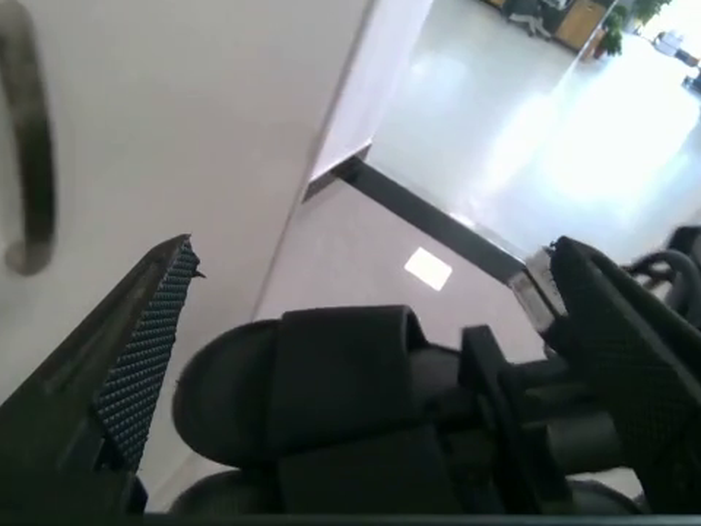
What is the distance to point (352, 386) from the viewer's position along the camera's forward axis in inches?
9.46

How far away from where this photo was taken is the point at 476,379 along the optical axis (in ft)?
0.815

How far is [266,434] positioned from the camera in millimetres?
235

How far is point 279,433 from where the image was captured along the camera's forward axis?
23.4cm

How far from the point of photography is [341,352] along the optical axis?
250 millimetres

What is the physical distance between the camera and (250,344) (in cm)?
26.8

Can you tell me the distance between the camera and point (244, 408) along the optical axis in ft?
0.804

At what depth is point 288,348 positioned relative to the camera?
0.256 m

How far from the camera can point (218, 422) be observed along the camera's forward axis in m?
0.242
